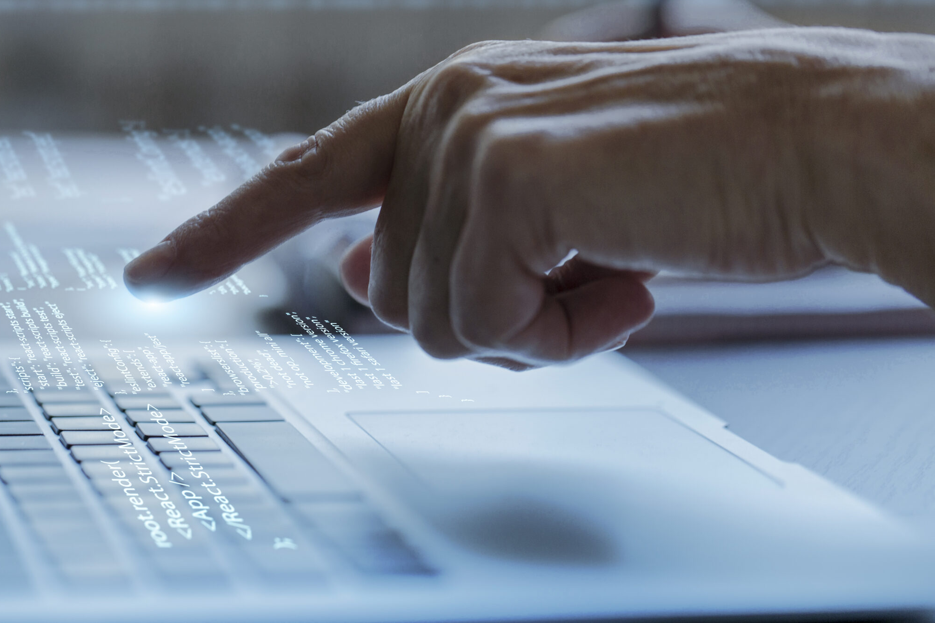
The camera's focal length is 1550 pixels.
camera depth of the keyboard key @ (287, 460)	351 mm
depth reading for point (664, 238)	336 mm
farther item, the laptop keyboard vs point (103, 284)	Point (103, 284)
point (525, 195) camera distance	331 mm
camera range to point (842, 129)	334 mm
